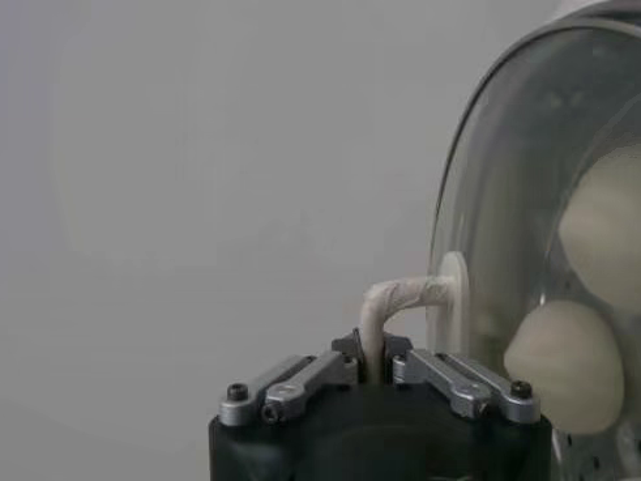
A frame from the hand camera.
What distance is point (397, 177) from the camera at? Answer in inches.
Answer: ~20.3 in
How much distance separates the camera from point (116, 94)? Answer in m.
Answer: ~0.506 m
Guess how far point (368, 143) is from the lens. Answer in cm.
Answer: ~51.5 cm
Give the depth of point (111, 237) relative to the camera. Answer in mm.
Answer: ~509 mm
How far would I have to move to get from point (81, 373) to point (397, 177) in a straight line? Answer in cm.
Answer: ~43.4 cm
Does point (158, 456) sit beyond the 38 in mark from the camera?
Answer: no
